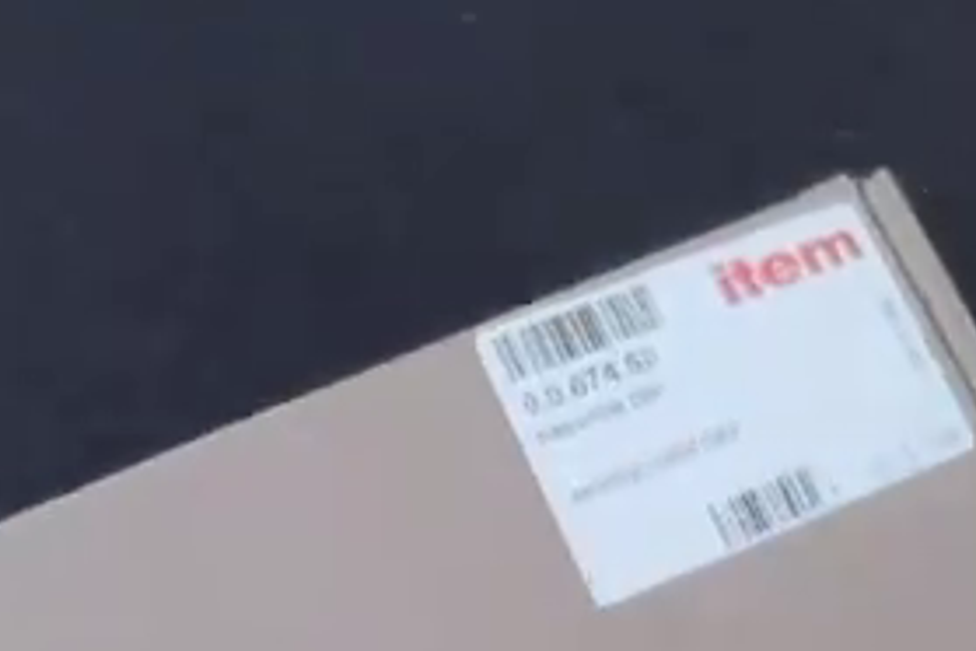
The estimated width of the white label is 45 mm.
